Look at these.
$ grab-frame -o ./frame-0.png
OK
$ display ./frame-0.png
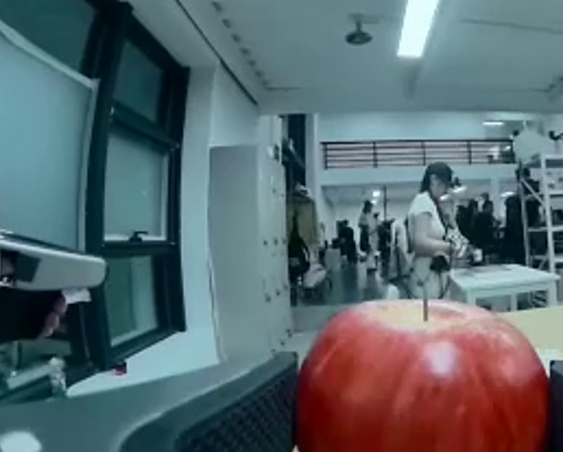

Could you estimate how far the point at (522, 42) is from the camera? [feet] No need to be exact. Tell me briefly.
The camera is 7 ft from the point at (522, 42).

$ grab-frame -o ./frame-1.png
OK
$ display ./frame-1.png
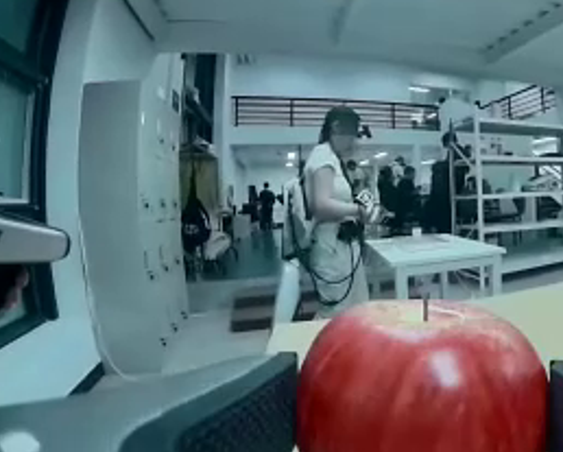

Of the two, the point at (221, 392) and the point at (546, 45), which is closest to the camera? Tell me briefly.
The point at (221, 392) is closer.

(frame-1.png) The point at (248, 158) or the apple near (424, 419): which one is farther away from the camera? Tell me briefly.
The point at (248, 158) is the more distant one.

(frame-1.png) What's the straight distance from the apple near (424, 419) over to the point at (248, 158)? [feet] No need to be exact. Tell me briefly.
About 21 ft.

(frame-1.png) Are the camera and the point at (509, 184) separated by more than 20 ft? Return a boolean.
False

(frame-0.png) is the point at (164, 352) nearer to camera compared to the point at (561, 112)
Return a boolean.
True

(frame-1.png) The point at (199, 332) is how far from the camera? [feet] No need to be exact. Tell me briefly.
About 9 ft.

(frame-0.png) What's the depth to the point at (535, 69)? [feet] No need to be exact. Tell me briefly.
9 ft.

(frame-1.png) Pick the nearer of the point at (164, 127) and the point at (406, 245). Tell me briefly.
Looks like the point at (406, 245).

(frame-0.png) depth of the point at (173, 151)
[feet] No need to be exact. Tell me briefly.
9 ft from the camera.

